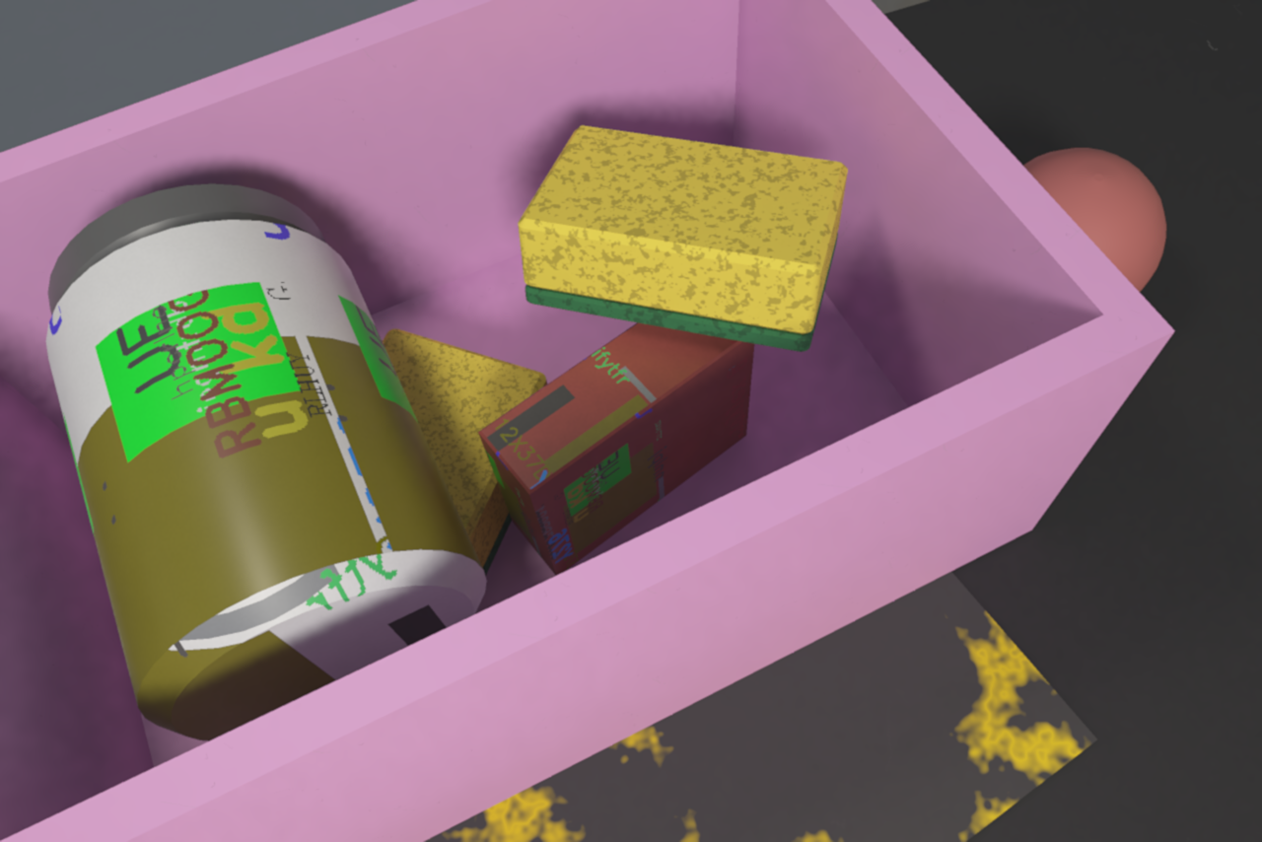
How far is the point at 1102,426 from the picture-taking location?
0.286m

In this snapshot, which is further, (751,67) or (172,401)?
(751,67)

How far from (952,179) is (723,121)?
0.143 m

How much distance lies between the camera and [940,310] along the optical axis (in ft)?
1.058

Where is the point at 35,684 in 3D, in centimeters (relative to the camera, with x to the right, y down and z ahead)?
(-15.7, 7.0, 27.5)

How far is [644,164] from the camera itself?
31.3cm

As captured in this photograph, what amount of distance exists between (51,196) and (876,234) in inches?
9.86

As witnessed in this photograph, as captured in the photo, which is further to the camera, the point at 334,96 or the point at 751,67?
the point at 751,67

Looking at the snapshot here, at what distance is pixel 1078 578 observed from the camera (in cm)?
34.4

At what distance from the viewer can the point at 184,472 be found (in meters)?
0.242

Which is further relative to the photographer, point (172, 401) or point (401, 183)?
point (401, 183)

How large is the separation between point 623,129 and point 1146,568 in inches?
9.33

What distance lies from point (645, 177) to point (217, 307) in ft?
0.410

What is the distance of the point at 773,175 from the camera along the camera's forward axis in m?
0.308

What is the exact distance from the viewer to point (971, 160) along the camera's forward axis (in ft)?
0.903

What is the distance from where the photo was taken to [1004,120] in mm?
442

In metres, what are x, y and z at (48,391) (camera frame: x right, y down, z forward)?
(-0.202, -0.010, 0.361)

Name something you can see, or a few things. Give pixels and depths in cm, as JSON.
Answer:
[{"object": "jar", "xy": [245, 457], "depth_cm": 24.3}]
